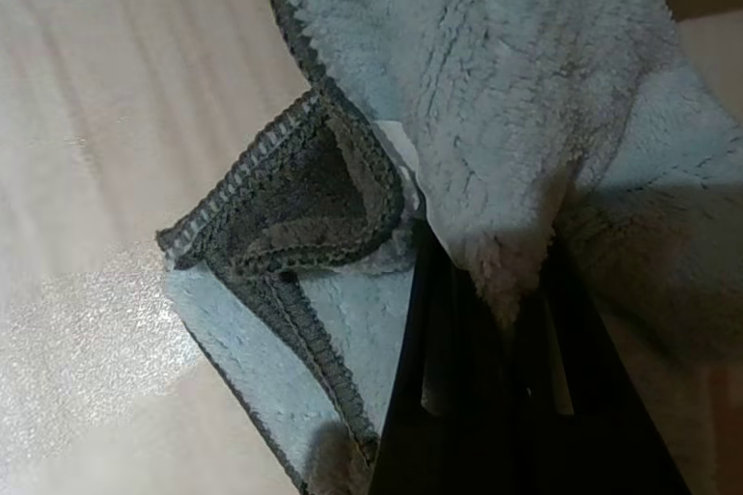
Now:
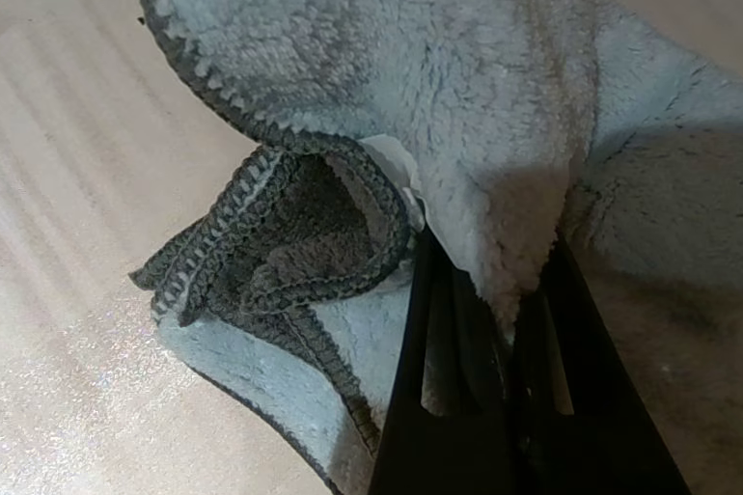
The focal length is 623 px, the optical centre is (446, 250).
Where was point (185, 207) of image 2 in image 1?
hidden
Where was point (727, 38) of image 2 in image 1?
out of view
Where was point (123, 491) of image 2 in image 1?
hidden
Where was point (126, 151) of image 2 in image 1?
hidden
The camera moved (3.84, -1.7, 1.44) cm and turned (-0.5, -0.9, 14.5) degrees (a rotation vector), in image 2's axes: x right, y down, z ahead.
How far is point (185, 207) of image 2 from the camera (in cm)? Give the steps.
Same point in image 1: hidden, so can't triangulate
Depth ≈ 16.4 cm
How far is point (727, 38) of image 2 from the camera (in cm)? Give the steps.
Same point in image 1: out of view, so can't triangulate
Depth ≈ 16.9 cm
